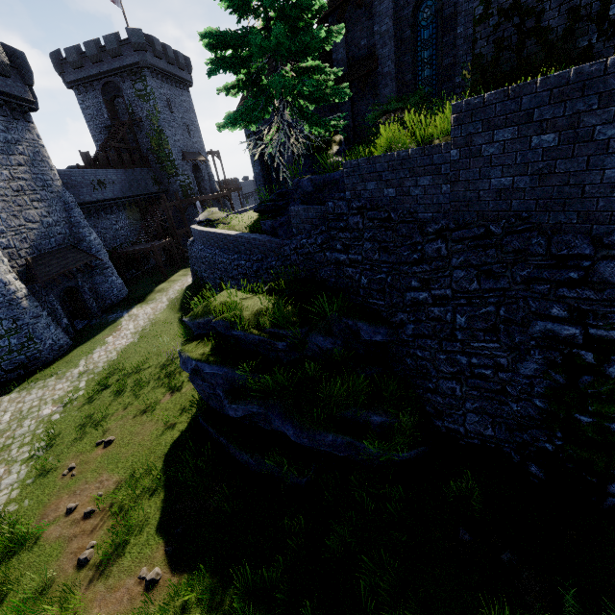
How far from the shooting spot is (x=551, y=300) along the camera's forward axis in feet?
16.8

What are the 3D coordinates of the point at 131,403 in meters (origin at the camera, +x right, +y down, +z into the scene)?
(-7.08, 3.84, 12.35)

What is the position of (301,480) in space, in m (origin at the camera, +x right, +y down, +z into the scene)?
(-0.16, 4.40, 7.80)

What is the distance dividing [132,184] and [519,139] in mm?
36724

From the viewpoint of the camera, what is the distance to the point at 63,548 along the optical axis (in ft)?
24.4

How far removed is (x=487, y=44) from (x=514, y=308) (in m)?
7.81

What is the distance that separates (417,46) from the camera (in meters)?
12.7

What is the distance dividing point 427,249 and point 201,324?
290 inches

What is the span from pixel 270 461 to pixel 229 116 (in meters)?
10.8

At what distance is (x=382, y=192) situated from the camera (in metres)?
7.36

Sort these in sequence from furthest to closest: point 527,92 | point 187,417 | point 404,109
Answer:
point 404,109, point 187,417, point 527,92

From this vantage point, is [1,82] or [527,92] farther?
[1,82]

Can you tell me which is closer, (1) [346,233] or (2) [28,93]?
(1) [346,233]

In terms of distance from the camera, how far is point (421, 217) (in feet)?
22.2

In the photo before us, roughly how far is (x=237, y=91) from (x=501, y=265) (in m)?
11.1

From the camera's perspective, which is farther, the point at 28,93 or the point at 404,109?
the point at 28,93

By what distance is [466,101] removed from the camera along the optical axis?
5.26 meters

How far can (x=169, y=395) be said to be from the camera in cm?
1239

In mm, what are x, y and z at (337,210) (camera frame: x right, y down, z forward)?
(861, -2746, 8742)

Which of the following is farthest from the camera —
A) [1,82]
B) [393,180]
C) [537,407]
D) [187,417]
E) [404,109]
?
[1,82]

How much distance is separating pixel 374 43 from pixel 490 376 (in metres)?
15.6

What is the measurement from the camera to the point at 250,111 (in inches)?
398

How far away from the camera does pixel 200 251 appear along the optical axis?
807 inches
